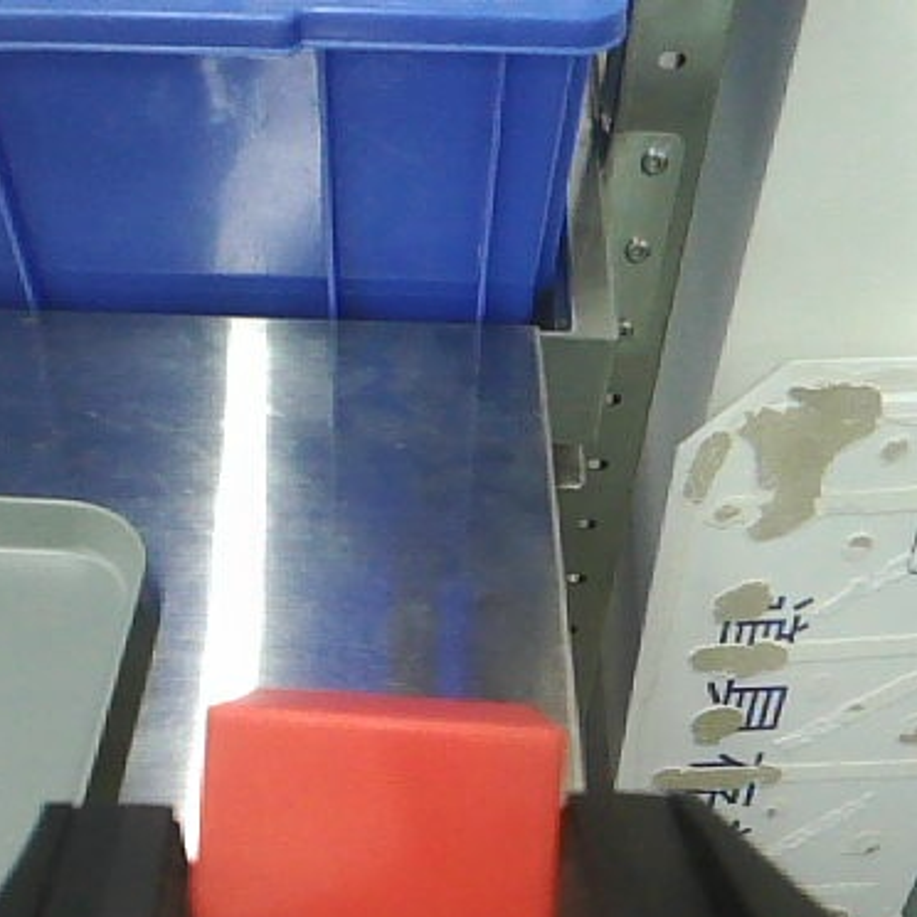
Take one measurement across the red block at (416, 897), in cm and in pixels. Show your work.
Real span ≈ 3.3 cm
Edge pixels: (189, 884), (556, 906)
Span in the image = √((556 - 189)² + (906 - 884)²) = 368 px
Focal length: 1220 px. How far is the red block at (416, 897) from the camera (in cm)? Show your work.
Depth = focal length × real span / span in the image = 1220 × 3.3 / 368 = 10.9 cm
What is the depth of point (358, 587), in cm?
41.9
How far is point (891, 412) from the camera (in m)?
0.81
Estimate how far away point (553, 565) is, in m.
0.43
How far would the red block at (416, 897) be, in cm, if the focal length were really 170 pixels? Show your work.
Depth = focal length × real span / span in the image = 170 × 3.3 / 368 = 1.5 cm
